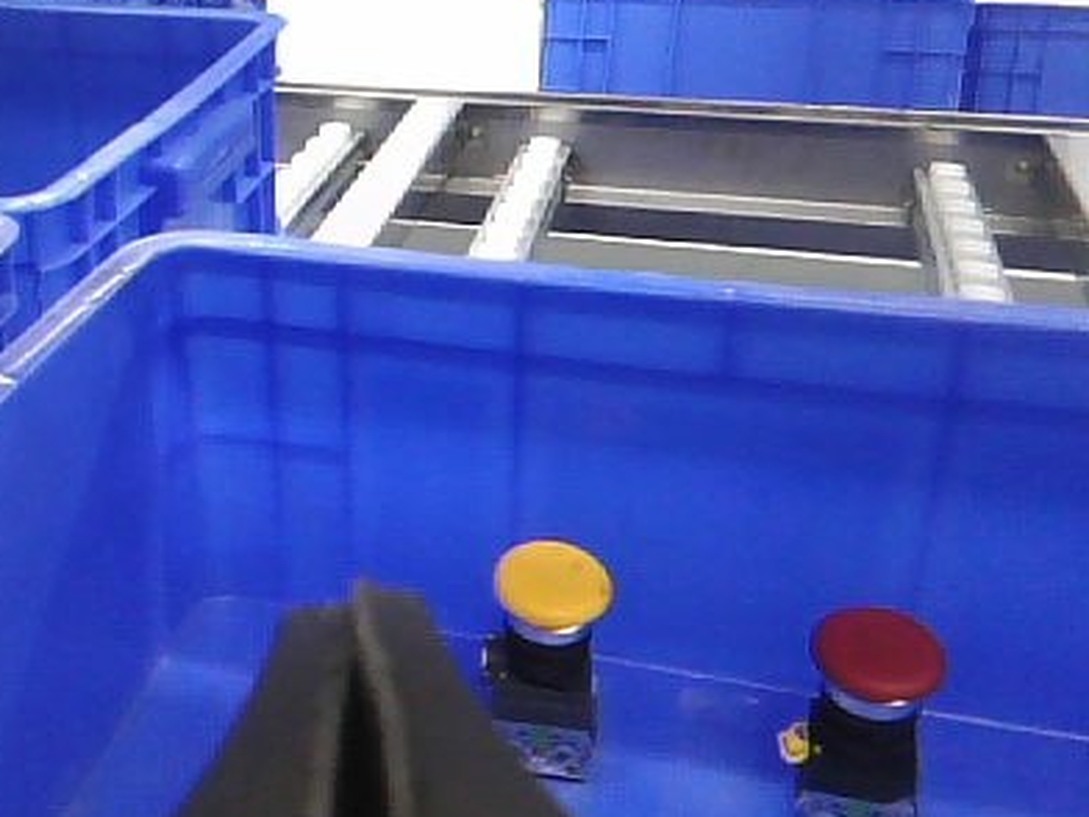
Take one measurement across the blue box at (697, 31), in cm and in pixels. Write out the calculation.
True span ≈ 34.3 cm
Opposite edges: (546, 28), (965, 39)
Apparent span = sqrt((965 - 546)^2 + (39 - 28)^2) = 419 px
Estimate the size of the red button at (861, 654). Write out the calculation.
True span ≈ 3.7 cm
Opposite edges: (812, 654), (943, 654)
Apparent span = 943 - 812 = 131 px
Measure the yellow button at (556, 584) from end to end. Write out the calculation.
True span ≈ 3.7 cm
Opposite edges: (495, 584), (612, 584)
Apparent span = 612 - 495 = 117 px
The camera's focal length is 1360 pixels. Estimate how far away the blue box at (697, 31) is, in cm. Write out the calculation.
Distance from the camera = focal length * true span / apparent span = 1360 * 34.3 / 419 = 111.3 cm
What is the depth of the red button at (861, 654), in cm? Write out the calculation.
Distance from the camera = focal length * true span / apparent span = 1360 * 3.7 / 131 = 38.4 cm
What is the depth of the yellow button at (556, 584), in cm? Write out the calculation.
Distance from the camera = focal length * true span / apparent span = 1360 * 3.7 / 117 = 43.0 cm
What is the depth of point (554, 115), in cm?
119.9
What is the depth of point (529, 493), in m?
0.484
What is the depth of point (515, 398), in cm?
46.8
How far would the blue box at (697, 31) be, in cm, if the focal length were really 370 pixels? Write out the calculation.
Distance from the camera = focal length * true span / apparent span = 370 * 34.3 / 419 = 30.3 cm
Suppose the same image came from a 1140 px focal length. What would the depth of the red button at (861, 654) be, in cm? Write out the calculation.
Distance from the camera = focal length * true span / apparent span = 1140 * 3.7 / 131 = 32.2 cm
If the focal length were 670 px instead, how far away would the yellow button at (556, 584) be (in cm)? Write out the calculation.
Distance from the camera = focal length * true span / apparent span = 670 * 3.7 / 117 = 21.2 cm
